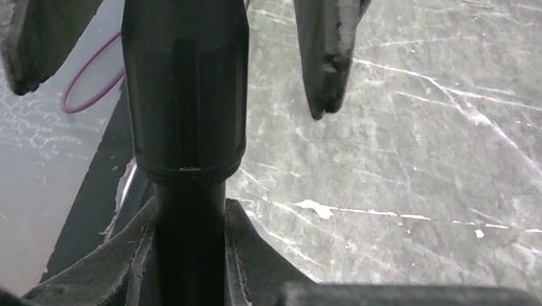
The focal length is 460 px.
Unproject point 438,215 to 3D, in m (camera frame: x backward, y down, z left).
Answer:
(-0.408, 0.054, -0.141)

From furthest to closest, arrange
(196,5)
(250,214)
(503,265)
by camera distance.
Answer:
1. (250,214)
2. (503,265)
3. (196,5)

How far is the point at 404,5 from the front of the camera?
561 millimetres

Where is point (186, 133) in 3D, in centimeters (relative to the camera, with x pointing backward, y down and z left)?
(-8.9, -0.4, 1.7)

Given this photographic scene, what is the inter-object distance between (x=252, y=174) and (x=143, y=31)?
0.374m

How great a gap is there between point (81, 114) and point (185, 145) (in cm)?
48.2

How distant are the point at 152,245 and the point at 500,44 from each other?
50.8cm

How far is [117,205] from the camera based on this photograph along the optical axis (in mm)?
443

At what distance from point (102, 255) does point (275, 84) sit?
44.0 centimetres

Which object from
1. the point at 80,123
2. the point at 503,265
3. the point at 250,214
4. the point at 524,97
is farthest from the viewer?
the point at 80,123

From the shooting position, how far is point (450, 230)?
399 mm

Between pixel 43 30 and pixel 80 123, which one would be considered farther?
pixel 80 123

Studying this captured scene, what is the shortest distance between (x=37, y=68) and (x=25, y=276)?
40.5cm

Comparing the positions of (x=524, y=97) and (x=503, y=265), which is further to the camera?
(x=524, y=97)

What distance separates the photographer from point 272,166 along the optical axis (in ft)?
1.491

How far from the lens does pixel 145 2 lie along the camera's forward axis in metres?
0.079

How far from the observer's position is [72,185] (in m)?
0.463

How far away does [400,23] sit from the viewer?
1.790ft

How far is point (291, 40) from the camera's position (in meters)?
0.554

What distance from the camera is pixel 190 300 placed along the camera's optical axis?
11.5cm

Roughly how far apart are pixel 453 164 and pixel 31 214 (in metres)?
0.418

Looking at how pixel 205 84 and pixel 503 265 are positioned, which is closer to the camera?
pixel 205 84

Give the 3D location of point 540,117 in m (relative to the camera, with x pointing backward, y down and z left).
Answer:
(-0.453, -0.033, -0.247)
